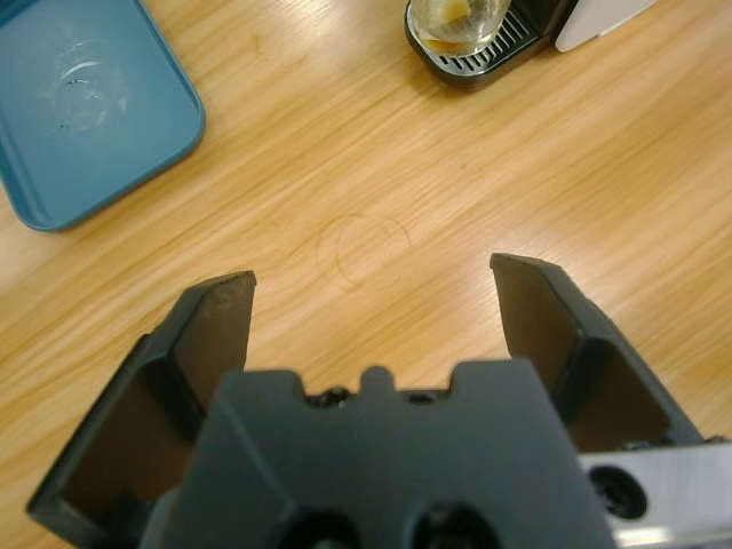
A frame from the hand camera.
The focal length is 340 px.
**Question:** Say the depth of pixel <187, 399>. Give it in mm. Roughly is fine. Return JSON.
**Answer:** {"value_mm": 80}

**Question:** What's the distance to pixel <563, 137> from the camera position (mm)? Roughly is fine. Return JSON.
**Answer:** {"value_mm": 264}

**Question:** Is pixel <313, 217> in excess of 560 millimeters from the lens? Return JSON.
**Answer:** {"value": false}

**Question:** Find the distance between pixel <677, 375> and the camera. Give it in mm. Roughly is fine. Return JSON.
**Answer:** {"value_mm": 245}

**Question:** Camera-to-pixel <136, 232> range (mm)? Roughly is fine. Return JSON.
**Answer:** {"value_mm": 269}

**Question:** Distance between pixel <313, 217> and pixel <563, 137> please
Give it in mm. Roughly is fine. Return JSON.
**Answer:** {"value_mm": 204}

